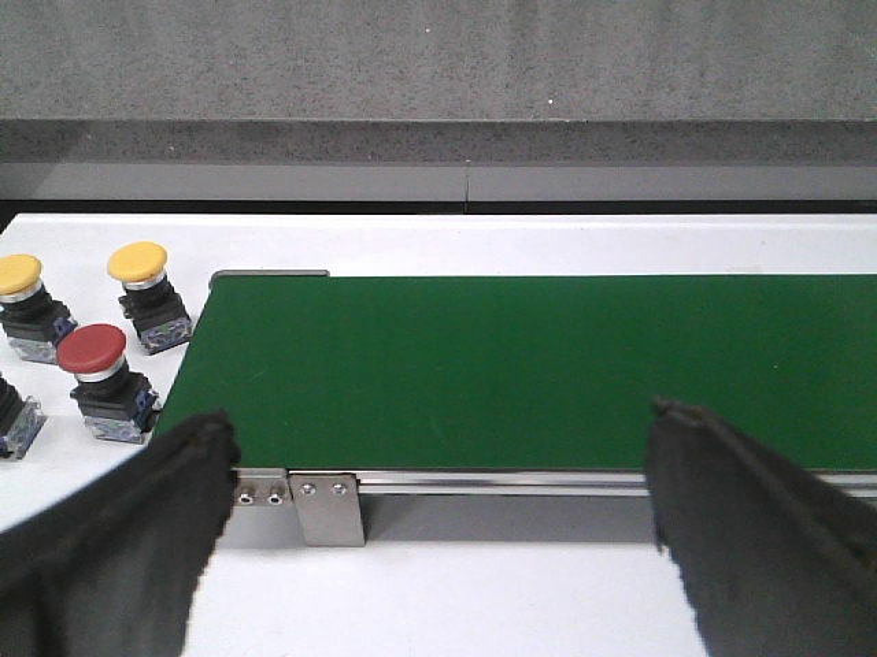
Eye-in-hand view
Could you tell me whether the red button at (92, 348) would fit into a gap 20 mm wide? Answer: Nope.
